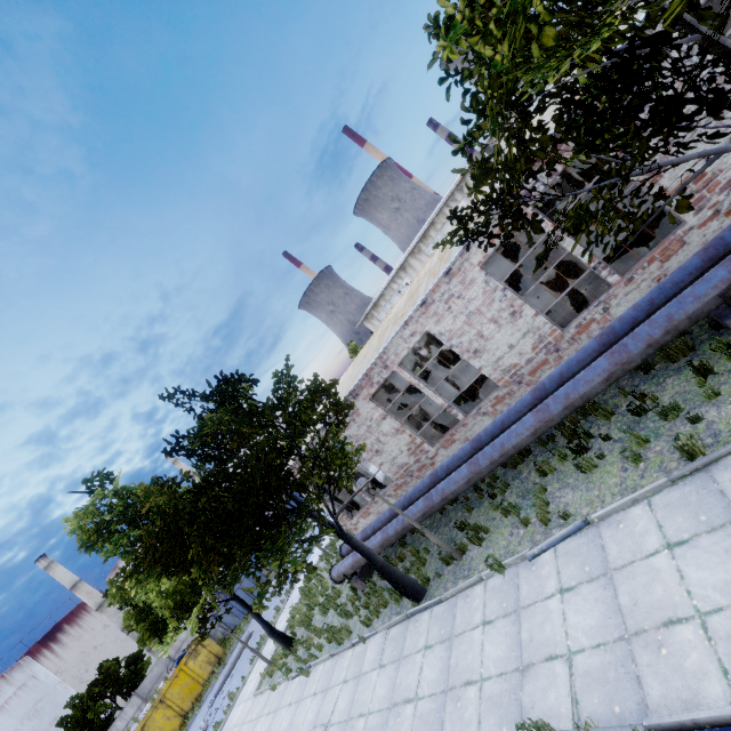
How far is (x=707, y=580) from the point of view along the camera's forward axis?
4.77 m

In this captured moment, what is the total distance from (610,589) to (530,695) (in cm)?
207

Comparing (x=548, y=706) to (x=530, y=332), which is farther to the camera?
(x=530, y=332)

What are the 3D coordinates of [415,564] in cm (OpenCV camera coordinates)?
(159, 639, 1173)

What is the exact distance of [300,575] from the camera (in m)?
24.2

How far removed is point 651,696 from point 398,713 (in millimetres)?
5775

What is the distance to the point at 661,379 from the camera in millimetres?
7812

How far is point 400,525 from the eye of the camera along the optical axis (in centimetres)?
1174

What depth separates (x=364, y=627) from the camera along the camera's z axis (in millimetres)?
11898

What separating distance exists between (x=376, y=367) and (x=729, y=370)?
915 centimetres

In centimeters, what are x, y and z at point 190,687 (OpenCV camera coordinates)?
(-1223, 2243, 2550)

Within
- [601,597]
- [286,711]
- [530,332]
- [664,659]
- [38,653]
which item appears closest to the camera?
[664,659]

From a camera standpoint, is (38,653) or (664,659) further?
(38,653)

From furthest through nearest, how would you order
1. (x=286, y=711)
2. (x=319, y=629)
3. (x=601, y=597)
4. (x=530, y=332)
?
1. (x=319, y=629)
2. (x=286, y=711)
3. (x=530, y=332)
4. (x=601, y=597)

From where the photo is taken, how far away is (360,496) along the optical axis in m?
17.7

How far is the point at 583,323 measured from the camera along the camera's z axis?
10.5 metres

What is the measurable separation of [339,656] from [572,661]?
9.21 metres

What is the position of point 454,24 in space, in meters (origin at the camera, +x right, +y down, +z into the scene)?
(0.88, -3.38, 3.62)

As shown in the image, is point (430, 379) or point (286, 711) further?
point (430, 379)

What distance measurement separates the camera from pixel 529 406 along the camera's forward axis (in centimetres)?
964

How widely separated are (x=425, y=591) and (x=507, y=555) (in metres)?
3.11

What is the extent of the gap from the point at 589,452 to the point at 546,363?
3.74 m

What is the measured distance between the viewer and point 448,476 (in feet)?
35.1
